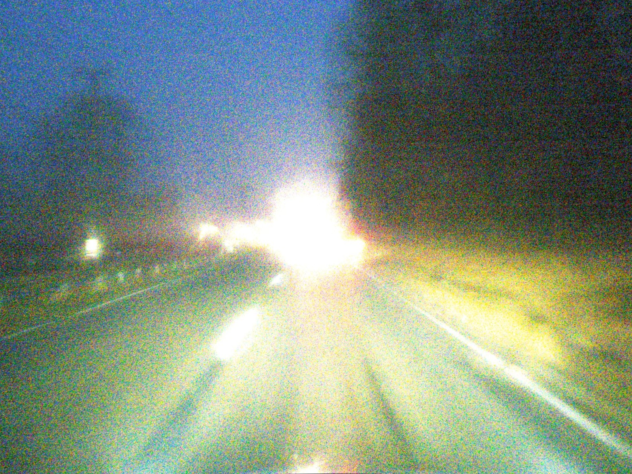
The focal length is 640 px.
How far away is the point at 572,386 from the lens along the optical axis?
6.68 meters

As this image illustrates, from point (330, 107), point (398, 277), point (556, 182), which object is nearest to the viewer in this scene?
point (556, 182)

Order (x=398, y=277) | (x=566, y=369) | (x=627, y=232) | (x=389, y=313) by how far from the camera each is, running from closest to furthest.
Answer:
(x=566, y=369)
(x=389, y=313)
(x=627, y=232)
(x=398, y=277)

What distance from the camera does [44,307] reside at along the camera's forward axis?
1328 centimetres

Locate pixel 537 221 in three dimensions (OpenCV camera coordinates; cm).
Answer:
(704, -47, 2010)

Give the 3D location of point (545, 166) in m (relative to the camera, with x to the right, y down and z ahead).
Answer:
(6.89, -2.00, 18.99)

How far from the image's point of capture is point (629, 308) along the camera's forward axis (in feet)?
32.1

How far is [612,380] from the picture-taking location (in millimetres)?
6152

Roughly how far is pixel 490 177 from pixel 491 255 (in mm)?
6352

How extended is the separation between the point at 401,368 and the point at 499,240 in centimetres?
1713

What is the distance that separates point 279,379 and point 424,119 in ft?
92.1

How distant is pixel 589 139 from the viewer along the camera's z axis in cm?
1823

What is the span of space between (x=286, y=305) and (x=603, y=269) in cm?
711

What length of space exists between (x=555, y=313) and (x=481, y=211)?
15614 millimetres

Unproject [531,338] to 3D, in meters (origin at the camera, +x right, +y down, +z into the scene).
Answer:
(2.87, 1.28, 8.42)

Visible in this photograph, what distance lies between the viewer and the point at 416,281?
696 inches

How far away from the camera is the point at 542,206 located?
18.9 meters

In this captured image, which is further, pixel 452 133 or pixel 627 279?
pixel 452 133

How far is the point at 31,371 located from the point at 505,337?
20.4 ft

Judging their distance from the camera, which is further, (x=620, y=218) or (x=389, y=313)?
(x=620, y=218)

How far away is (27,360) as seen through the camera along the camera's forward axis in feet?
26.8

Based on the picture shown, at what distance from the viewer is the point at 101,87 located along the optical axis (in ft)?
73.9

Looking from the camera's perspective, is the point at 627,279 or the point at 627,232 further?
the point at 627,232
